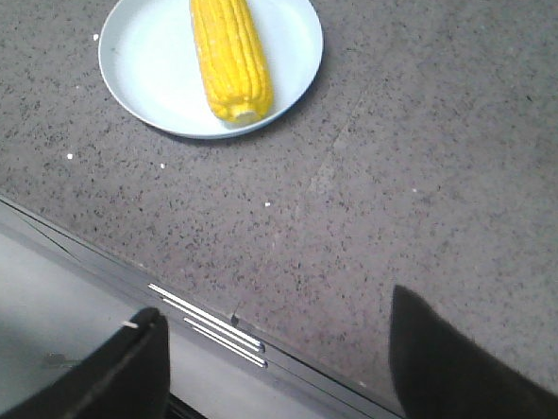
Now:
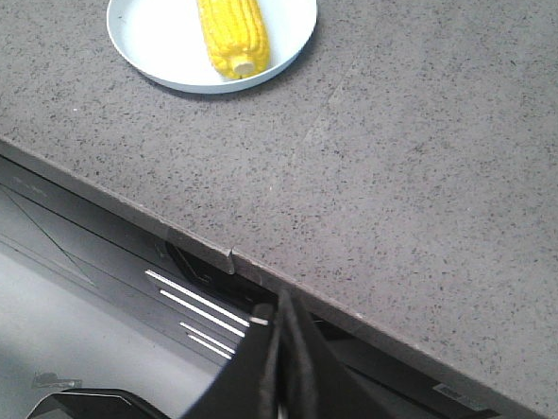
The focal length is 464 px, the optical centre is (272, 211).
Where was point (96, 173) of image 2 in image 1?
[94, 229]
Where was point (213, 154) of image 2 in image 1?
[214, 207]
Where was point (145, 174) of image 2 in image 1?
[145, 230]
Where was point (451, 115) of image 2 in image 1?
[462, 161]
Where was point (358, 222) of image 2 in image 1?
[363, 284]
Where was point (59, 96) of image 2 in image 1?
[53, 141]
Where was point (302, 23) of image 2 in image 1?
[307, 58]
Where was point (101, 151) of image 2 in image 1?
[98, 204]
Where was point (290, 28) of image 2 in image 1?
[293, 60]
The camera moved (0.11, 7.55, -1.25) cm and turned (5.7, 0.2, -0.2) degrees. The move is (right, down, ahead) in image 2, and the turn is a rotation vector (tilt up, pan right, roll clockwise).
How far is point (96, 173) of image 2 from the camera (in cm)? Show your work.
Same point in image 1: (94, 229)
Lens distortion: small
Without the rotation = (94, 229) rotated by (-5.7, -0.2, 0.2) degrees = (90, 275)
Disparity in y = 275 - 173 = 102 px
Pixels from centre = 275 - 211 = 64 px
Depth = (focal length × move down - pixels from centre × move ahead) / disparity = (464 × 7.55 - 64 × (-1.25)) / 102 = (3503.2 - (-80)) / 102 = 3583.2 / 102 = 35.1 cm
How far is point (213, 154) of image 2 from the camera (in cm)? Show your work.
Same point in image 1: (214, 207)
Lens distortion: small
Without the rotation = (214, 207) rotated by (-5.7, -0.2, 0.2) degrees = (212, 253)
Disparity in y = 253 - 154 = 99 px
Pixels from centre = 253 - 211 = 42 px
Depth = (focal length × move down - pixels from centre × move ahead) / disparity = (464 × 7.55 - 42 × (-1.25)) / 99 = (3503.2 - (-52.5)) / 99 = 3555.7 / 99 = 35.9 cm
